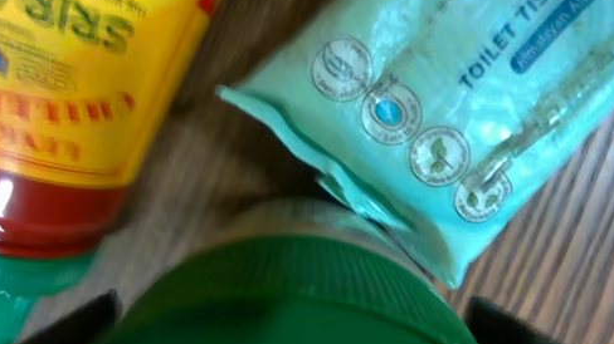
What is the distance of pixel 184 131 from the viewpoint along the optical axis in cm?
12.9

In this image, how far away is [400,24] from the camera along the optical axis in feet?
0.34

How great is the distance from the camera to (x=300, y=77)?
0.352 ft

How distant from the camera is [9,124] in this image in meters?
0.09

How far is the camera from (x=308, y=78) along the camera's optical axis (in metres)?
0.11

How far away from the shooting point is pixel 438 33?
105 millimetres

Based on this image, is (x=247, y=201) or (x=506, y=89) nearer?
(x=506, y=89)

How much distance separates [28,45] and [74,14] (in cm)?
1.2

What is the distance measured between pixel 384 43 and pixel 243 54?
46 millimetres

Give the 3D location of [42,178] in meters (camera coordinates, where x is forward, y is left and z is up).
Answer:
(0.096, 0.064, -0.002)

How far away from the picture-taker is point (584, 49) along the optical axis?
0.11 m

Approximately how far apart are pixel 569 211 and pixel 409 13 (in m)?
0.08

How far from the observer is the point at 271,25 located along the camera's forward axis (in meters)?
0.13

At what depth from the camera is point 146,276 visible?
13.2cm

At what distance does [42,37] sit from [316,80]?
64 mm

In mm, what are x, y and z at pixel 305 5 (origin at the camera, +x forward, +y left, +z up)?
(126, 1, 52)

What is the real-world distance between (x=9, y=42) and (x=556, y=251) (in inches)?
6.27

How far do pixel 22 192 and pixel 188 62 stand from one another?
5.4 cm

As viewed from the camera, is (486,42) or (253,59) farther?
(253,59)

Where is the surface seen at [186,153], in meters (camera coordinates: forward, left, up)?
(0.129, 0.038, 0.006)
